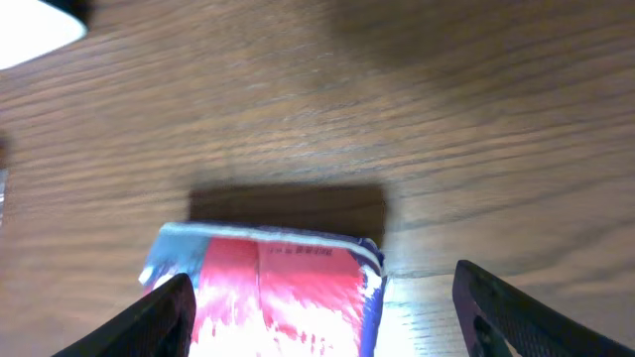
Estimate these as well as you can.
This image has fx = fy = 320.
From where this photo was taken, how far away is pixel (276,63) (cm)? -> About 17.4 cm.
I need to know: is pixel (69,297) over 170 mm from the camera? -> yes
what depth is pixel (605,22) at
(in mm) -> It's roughly 149 mm from the lens.
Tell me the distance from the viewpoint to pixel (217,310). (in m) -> That's 0.146 m.
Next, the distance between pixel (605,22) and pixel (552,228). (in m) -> ~0.103 m
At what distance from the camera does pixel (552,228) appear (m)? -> The depth is 0.171 m.
